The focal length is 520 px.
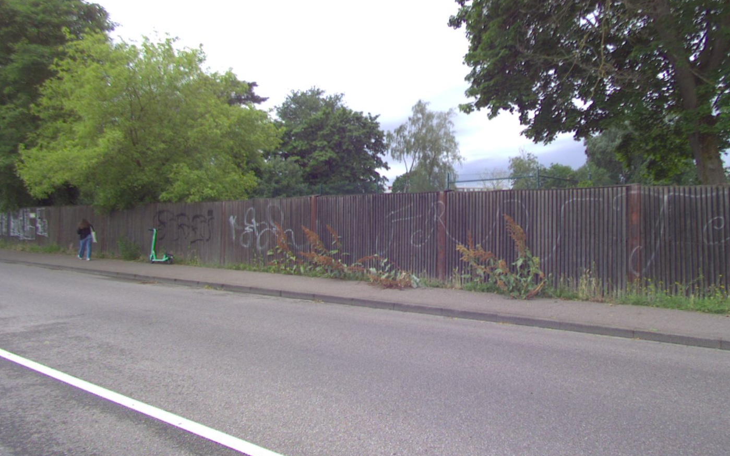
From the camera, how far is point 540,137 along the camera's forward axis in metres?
18.2

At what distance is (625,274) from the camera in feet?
30.0

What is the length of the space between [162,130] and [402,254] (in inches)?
408

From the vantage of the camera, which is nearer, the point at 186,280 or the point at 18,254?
the point at 186,280

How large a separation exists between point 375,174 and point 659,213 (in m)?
63.9

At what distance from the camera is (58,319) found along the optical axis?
8.45 m

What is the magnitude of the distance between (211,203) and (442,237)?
345 inches

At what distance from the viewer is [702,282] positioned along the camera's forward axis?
844 centimetres

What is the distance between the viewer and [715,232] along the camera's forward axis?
8.22 meters

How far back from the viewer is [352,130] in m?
65.3

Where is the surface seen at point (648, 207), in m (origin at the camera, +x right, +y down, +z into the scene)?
(4.96, -0.34, 8.86)

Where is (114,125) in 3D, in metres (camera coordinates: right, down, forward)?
(-8.20, -3.29, 17.44)

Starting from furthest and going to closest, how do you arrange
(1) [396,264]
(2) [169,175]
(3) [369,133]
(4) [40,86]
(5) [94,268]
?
(3) [369,133] → (4) [40,86] → (2) [169,175] → (5) [94,268] → (1) [396,264]

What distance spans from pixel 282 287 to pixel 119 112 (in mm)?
9259

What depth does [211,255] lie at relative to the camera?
17.0 metres

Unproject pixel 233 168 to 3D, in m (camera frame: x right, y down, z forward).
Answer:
(-4.92, -2.20, 19.81)

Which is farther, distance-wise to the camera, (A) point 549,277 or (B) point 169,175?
(B) point 169,175

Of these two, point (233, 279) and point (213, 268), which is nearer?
point (233, 279)

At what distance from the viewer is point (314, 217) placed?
14.0 metres

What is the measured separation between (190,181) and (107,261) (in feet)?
17.8

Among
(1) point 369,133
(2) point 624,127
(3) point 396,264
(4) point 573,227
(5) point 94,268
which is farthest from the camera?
(1) point 369,133

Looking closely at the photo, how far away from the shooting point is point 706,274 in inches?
328

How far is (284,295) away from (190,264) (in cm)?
734
